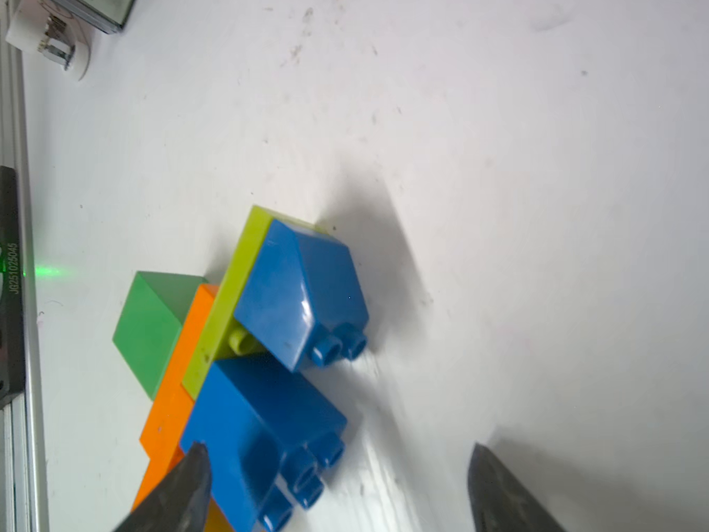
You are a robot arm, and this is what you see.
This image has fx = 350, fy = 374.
### For this image, determine the depth of the blue brick at (261, 426).
9.7cm

### Which of the two, the point at (223, 1) or the point at (18, 308), is further from the camera?
the point at (18, 308)

### Is the point at (256, 145) nearer than 30cm to the camera or not? (yes/no)
yes

